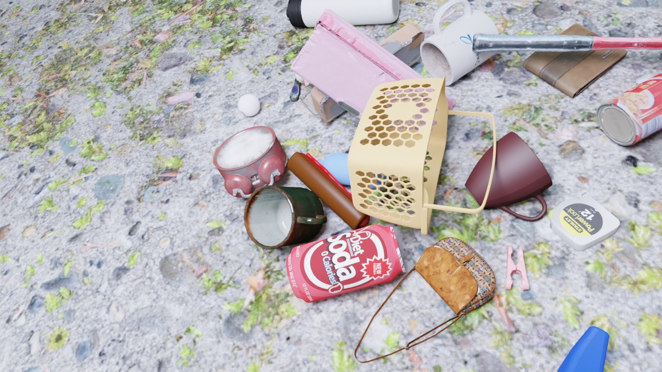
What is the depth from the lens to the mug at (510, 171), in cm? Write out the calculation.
Opposite edges: (483, 154), (544, 214)
Real size across the line of sight ≈ 11.2 cm
Apparent size = √((544 - 483)² + (214 - 154)²) = 86 px
Focal length ≈ 470 px
Distance = focal length · real size / apparent size = 470 · 11.2 / 86 = 61.2 cm
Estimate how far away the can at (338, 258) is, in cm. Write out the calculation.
Opposite edges: (288, 277), (399, 248)
Real size across the line of sight ≈ 14.8 cm
Apparent size = √((399 - 288)² + (277 - 248)²) = 115 px
Distance = focal length · real size / apparent size = 470 · 14.8 / 115 = 60.5 cm
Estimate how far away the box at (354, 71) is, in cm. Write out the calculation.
Opposite edges: (317, 25), (403, 79)
Real size across the line of sight ≈ 17.5 cm
Apparent size = √((403 - 317)² + (79 - 25)²) = 102 px
Distance = focal length · real size / apparent size = 470 · 17.5 / 102 = 80.6 cm
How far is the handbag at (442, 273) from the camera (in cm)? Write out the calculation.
Opposite edges: (354, 357), (489, 266)
Real size across the line of sight ≈ 19.8 cm
Apparent size = √((489 - 354)² + (357 - 266)²) = 163 px
Distance = focal length · real size / apparent size = 470 · 19.8 / 163 = 57.1 cm
